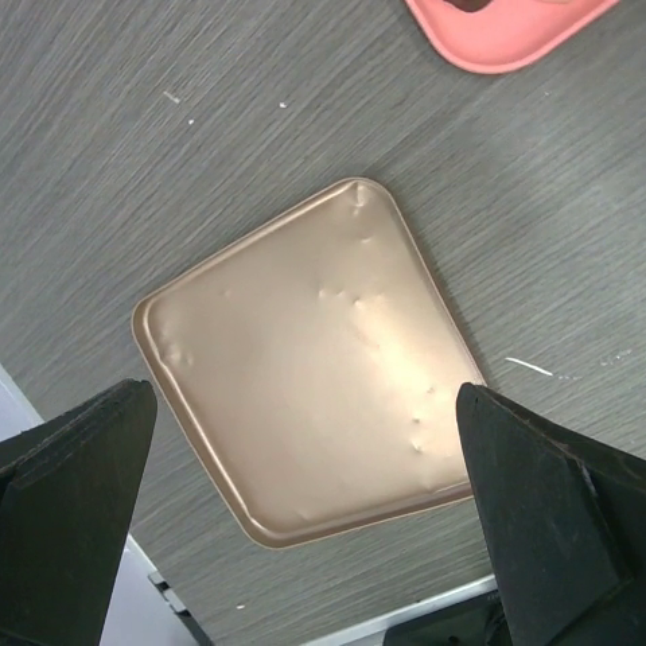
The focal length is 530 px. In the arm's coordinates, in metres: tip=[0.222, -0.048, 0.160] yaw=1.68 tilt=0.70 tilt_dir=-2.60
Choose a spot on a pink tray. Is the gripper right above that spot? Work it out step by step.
Pink tray: at (498, 39)
Spot straight below the gripper: (398, 294)
Error right in the picture ≈ 0.041 m
Error up in the picture ≈ 0.120 m
Picture right, in the arm's axes = (cos(yaw), sin(yaw)) = (cos(1.68), sin(1.68)) = (-0.109, 0.994)
Picture up, in the arm's axes = (-sin(yaw), cos(yaw)) = (-0.994, -0.109)
Move = error right × picture right + error up × picture up = 0.041 × (-0.109, 0.994) + 0.120 × (-0.994, -0.109) = (-0.124, 0.028) m
Goal = tip + move = (0.222, -0.048) + (-0.124, 0.028) = (0.098, -0.020) m
Length of the move = √((-0.124)² + 0.028²) = 0.127 m
Lined up (within 0.02 m)? 0.127 ≥ 0.02, so no
